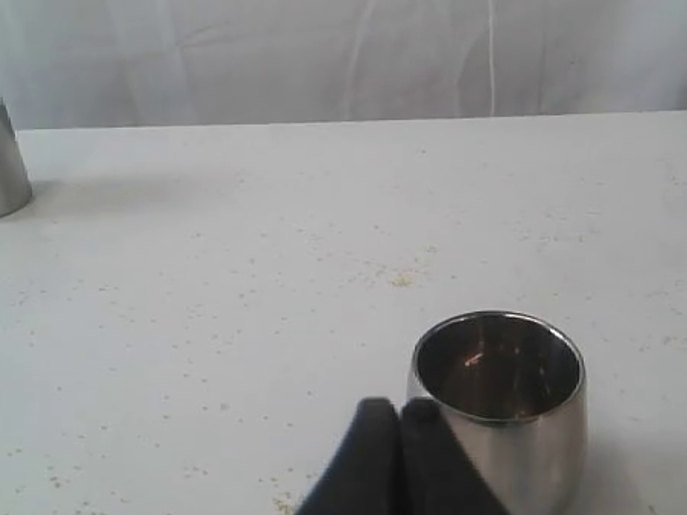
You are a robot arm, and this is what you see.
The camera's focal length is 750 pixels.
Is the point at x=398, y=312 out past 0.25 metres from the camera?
yep
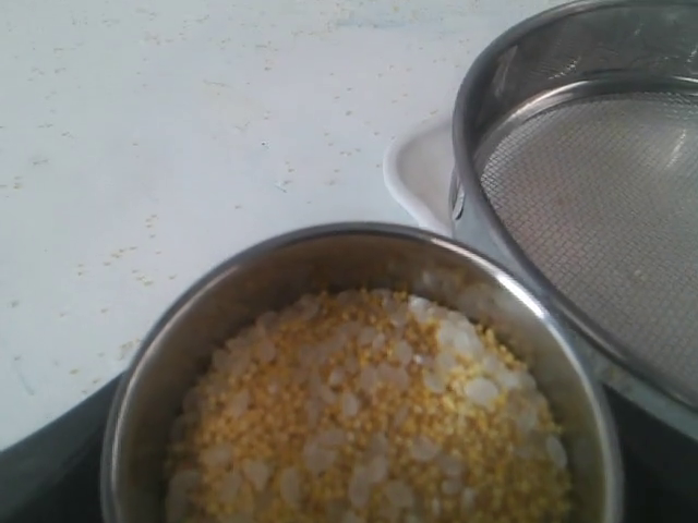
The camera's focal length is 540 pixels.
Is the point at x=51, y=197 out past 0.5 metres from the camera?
nope
